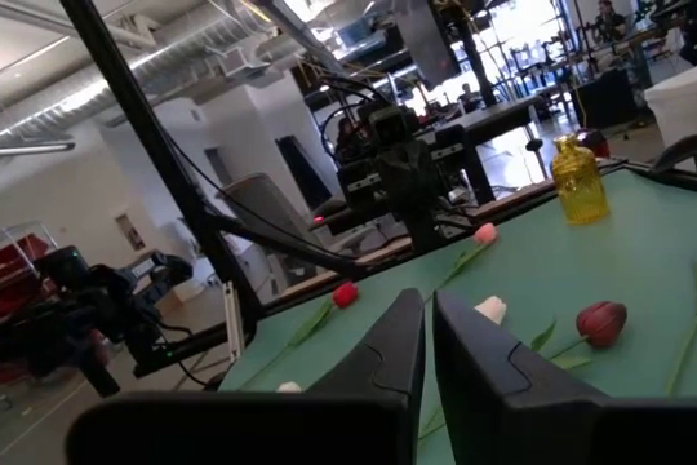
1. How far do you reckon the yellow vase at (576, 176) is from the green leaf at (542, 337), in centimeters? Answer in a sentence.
The distance separating the yellow vase at (576, 176) and the green leaf at (542, 337) is roughly 30.2 centimeters.
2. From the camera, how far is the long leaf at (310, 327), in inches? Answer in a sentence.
The camera is separated from the long leaf at (310, 327) by 26.0 inches.
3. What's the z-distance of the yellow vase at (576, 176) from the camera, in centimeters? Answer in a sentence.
The range from the camera to the yellow vase at (576, 176) is 59.7 centimeters.
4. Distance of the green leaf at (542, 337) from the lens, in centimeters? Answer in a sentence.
The range from the camera to the green leaf at (542, 337) is 38.7 centimeters.
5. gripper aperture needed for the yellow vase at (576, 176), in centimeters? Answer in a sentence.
The width of the yellow vase at (576, 176) is 6.0 centimeters.
